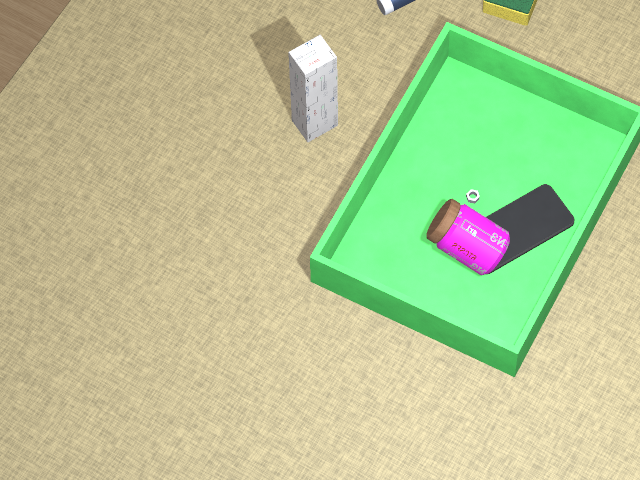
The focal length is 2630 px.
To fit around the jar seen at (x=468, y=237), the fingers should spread 0.2 feet.
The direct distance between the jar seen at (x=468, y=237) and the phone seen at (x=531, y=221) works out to 0.4 feet.
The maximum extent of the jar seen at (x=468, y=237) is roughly 0.3 feet.
